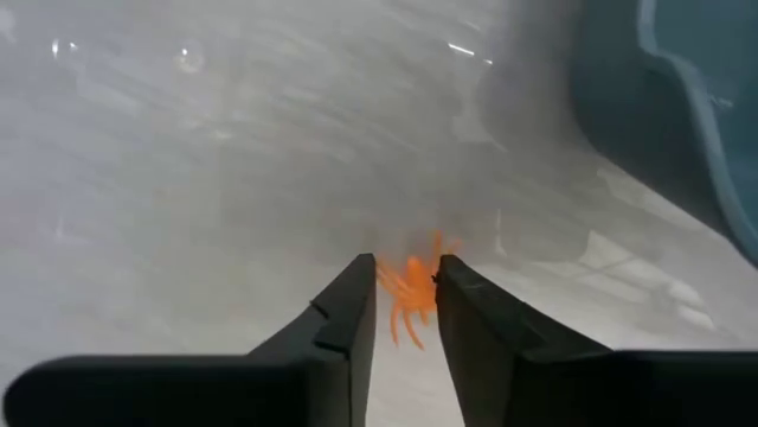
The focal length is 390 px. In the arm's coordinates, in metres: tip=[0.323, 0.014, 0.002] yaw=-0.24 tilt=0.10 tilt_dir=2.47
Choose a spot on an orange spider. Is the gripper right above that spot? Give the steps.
Orange spider: at (411, 290)
Spot straight below the gripper: (414, 262)
Offset right in the picture ≈ 0.000 m
Offset up in the picture ≈ -0.010 m
Picture right, in the arm's axes = (cos(yaw), sin(yaw)) = (cos(-0.24), sin(-0.24)) = (0.971, -0.238)
Picture up, in the arm's axes = (-sin(yaw), cos(yaw)) = (0.238, 0.971)
Move = offset right * picture right + offset up * picture up = 0.000 * (0.971, -0.238) + (-0.010) * (0.238, 0.971) = (-0.002, -0.010) m
Goal = tip + move = (0.323, 0.014) + (-0.002, -0.010) = (0.321, 0.004) m
Distance to move = sqrt((-0.002)^2 + (-0.010)^2) = 0.010 m
Lined up (within 0.02 m)? 0.010 < 0.02, so yes
